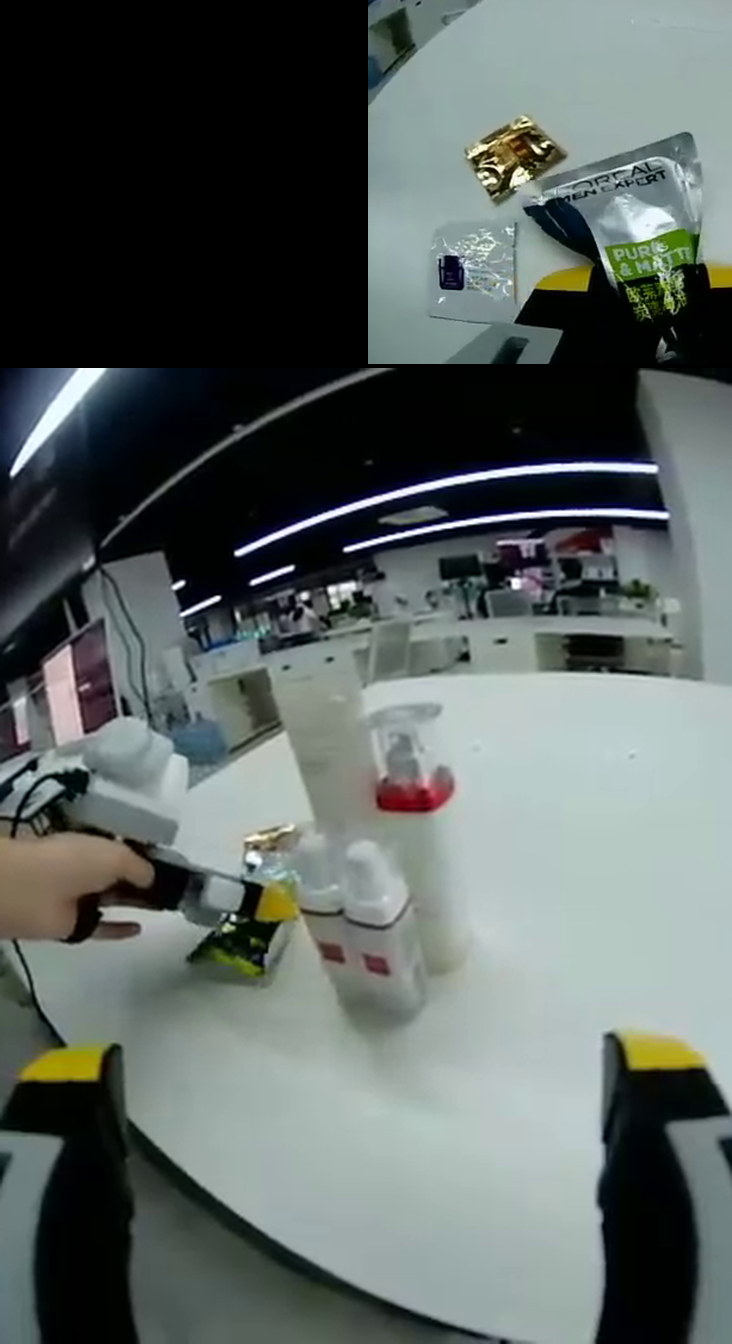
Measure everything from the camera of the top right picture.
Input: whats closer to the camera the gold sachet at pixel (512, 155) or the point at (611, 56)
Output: The gold sachet at pixel (512, 155)
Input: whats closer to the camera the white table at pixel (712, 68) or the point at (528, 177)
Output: The point at (528, 177)
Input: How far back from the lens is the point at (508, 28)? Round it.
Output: 40 cm
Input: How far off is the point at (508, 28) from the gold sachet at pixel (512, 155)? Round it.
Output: 33 cm
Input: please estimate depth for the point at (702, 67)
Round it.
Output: 22 cm
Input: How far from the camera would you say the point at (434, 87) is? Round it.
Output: 30 cm
